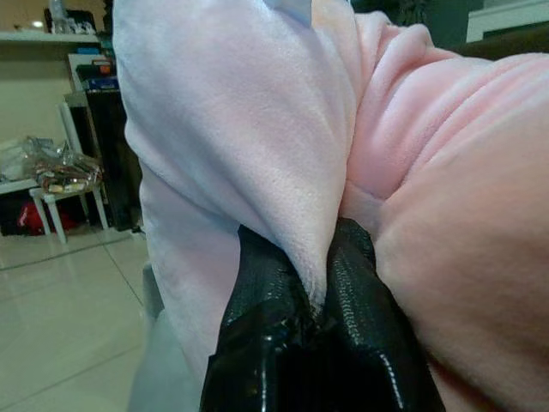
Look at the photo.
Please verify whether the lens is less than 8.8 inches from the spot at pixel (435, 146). Yes.
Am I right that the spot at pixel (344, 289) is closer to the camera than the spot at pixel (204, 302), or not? Yes.
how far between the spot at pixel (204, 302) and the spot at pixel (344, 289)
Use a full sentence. Between the spot at pixel (204, 302) and the spot at pixel (344, 289), the distance is 3.0 inches.
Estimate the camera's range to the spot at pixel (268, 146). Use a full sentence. The estimated depth of the spot at pixel (268, 146) from the camera is 2.9 inches.
